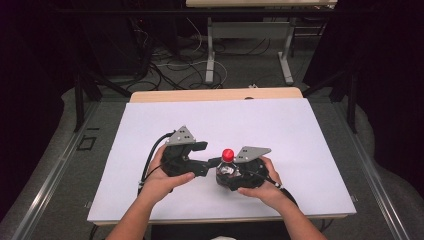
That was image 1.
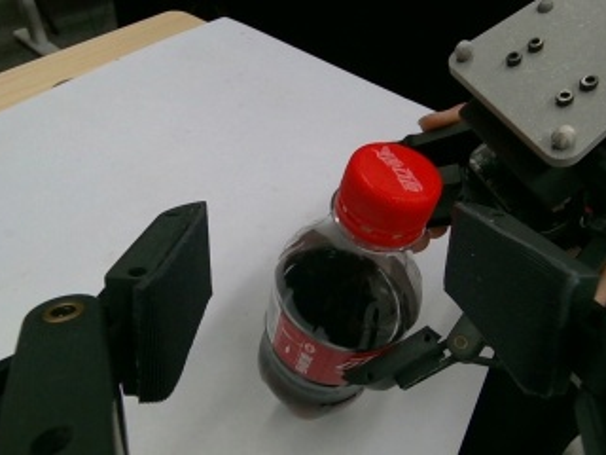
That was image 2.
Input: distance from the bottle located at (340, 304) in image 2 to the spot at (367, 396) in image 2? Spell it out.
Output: Fifteen centimetres
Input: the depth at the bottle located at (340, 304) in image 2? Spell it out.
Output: Sixteen centimetres
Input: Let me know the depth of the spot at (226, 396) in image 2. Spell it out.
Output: Twenty-six centimetres
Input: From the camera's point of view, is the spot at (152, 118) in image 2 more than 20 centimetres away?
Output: Yes
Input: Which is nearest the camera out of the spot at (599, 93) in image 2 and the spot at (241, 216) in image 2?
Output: The spot at (599, 93) in image 2
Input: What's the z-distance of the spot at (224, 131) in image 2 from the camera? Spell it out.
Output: Forty-two centimetres
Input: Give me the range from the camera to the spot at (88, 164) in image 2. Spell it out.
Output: Thirty-seven centimetres
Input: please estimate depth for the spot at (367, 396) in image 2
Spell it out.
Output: Twenty-eight centimetres
